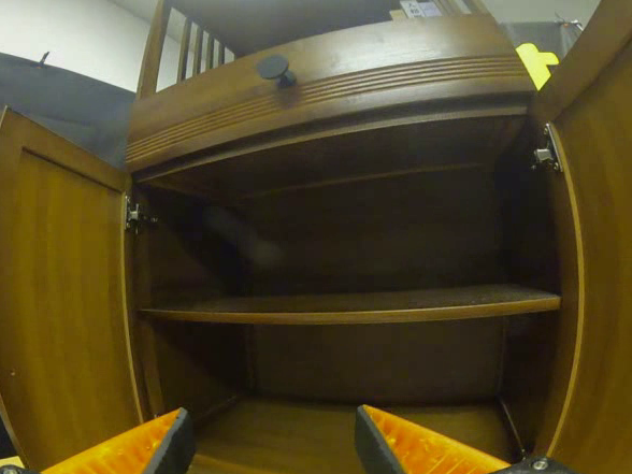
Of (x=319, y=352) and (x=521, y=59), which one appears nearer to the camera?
(x=521, y=59)

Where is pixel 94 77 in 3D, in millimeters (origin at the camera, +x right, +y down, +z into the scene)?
(-983, -864, 1190)

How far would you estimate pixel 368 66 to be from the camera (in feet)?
1.171

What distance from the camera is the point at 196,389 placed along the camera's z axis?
548 mm

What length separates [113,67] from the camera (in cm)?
132.3

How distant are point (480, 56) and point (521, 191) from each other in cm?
20.9

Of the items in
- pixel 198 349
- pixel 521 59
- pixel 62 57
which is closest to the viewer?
pixel 521 59

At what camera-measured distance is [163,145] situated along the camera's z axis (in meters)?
0.440

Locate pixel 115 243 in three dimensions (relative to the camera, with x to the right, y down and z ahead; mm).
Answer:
(-276, 7, 420)

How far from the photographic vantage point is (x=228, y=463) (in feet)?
1.331

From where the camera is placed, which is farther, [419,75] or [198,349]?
[198,349]

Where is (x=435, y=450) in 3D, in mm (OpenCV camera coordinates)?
(46, 85, 96)

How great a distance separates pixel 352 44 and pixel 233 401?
30.06 inches

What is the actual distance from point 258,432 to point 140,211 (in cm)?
48.5

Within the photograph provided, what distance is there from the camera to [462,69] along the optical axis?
1.049ft

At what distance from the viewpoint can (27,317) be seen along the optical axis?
24.4 centimetres

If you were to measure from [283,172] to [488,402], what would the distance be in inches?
24.86

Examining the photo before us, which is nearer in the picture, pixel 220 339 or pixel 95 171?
pixel 95 171

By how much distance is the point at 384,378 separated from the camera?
0.655 m

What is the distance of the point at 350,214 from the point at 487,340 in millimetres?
397

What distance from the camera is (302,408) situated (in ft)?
2.116

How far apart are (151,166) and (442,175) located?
51.0cm

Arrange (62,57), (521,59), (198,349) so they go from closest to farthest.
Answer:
(521,59), (198,349), (62,57)
